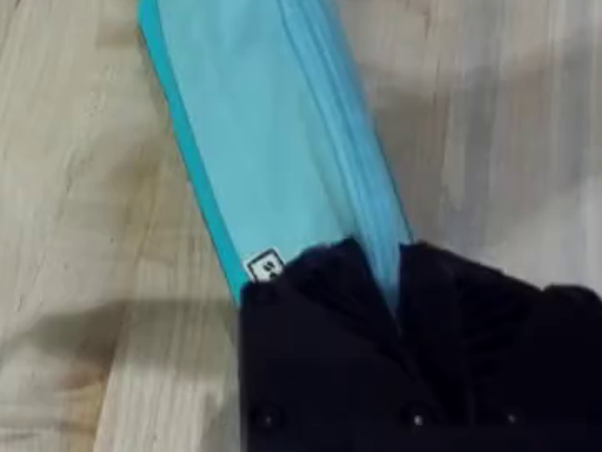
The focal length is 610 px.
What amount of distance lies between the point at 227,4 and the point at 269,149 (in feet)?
0.19

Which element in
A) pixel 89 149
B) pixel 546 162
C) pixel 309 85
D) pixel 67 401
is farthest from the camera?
pixel 546 162

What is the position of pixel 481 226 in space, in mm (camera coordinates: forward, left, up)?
(303, -85, 0)

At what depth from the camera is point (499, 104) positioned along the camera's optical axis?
0.32 m

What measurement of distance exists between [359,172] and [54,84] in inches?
6.93

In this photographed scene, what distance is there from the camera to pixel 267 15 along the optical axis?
0.701 ft

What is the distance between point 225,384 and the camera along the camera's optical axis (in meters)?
0.27

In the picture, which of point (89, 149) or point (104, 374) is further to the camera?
point (89, 149)

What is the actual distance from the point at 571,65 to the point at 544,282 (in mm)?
115

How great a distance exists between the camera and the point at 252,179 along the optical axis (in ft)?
0.74

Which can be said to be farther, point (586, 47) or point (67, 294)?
point (586, 47)

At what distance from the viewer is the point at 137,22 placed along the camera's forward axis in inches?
11.63

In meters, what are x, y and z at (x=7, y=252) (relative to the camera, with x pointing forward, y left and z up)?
(0.270, 0.136, -0.013)

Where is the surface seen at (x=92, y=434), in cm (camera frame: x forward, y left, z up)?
(25.8, 9.1, -9.1)

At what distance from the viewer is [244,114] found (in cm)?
22.5

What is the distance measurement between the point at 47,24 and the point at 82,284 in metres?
0.14

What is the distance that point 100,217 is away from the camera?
27.9cm

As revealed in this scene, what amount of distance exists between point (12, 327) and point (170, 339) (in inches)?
2.83

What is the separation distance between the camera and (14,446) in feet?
0.83

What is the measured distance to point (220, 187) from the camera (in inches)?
9.20

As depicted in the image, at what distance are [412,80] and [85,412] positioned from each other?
0.22m

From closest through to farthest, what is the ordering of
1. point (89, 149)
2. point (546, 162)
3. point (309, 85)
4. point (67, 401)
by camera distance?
point (309, 85) → point (67, 401) → point (89, 149) → point (546, 162)

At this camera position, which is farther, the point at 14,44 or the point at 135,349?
the point at 14,44
